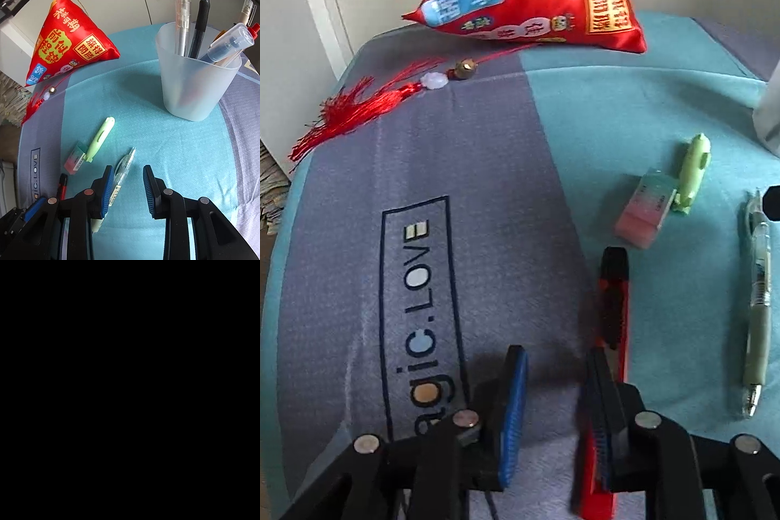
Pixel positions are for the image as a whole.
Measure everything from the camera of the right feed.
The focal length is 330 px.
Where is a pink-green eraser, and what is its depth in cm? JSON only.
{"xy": [647, 216], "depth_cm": 16.0}
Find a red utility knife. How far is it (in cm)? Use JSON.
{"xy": [615, 309], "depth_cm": 14.2}
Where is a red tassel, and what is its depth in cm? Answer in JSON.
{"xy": [360, 111], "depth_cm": 19.0}
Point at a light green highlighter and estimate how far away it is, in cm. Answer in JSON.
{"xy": [692, 172], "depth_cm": 17.4}
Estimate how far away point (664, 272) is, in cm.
15.7
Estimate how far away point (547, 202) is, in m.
0.171
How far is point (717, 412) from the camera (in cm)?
12.7
